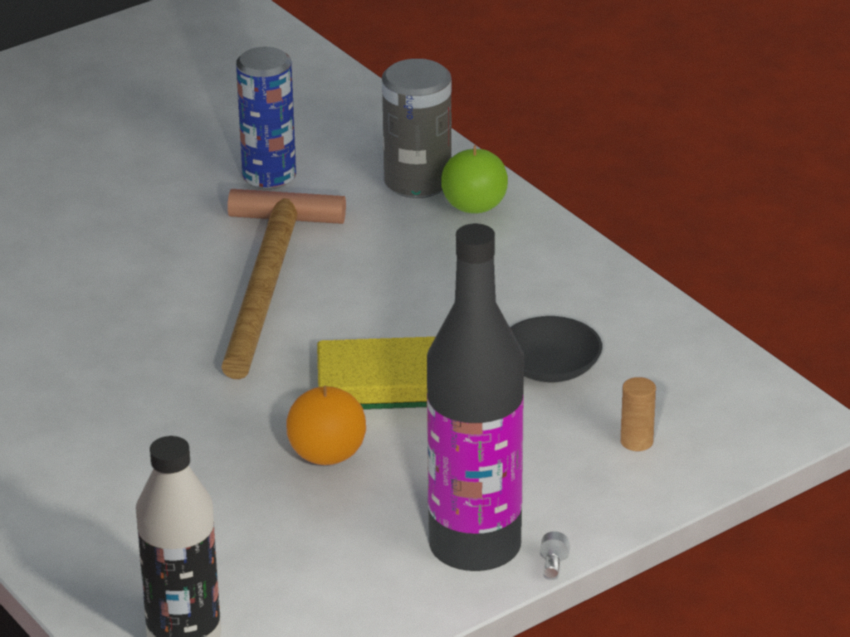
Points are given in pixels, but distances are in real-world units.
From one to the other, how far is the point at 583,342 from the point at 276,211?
34.5 centimetres

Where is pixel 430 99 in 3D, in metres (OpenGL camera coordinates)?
(0.005, 0.207, -2.649)

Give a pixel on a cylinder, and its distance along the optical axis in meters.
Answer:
(637, 414), 2.362 meters

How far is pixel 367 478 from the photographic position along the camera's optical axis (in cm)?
235.9

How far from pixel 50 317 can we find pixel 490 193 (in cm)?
43.2

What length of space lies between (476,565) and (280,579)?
0.518 feet

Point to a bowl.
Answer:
(556, 347)

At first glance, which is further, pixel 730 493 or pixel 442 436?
pixel 730 493

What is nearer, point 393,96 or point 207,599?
point 207,599

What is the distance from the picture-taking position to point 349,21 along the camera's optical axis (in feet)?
15.22

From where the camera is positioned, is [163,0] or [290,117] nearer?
[290,117]

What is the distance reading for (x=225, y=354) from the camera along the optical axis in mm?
2473

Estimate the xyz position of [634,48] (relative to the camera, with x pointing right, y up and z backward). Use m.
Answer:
(0.341, 0.439, -4.557)

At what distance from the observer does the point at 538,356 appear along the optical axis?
2493 mm

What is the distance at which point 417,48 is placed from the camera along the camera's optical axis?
4.56 m

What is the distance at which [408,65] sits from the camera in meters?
2.68

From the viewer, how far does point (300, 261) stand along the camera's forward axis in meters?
2.63

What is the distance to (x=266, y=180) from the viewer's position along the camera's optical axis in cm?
271.9

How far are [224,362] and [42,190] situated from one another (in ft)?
1.22
